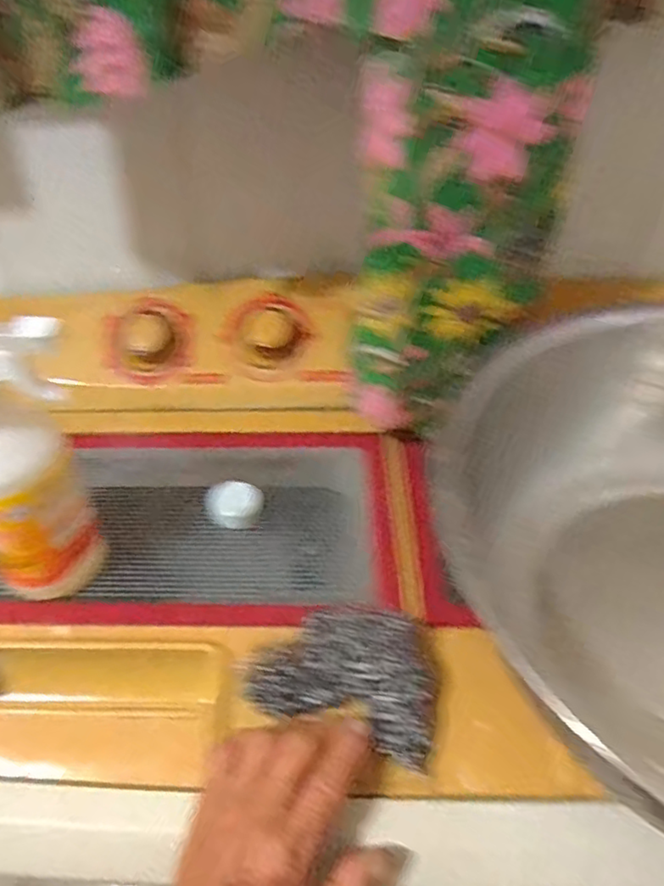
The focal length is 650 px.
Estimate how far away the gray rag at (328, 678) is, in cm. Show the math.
Edges: (242, 689), (438, 689)
Real size ~ 11.7 cm
Size in the image = 438 - 242 = 196 px
Depth = focal length * real size / size in the image = 650 * 11.7 / 196 = 38.8 cm
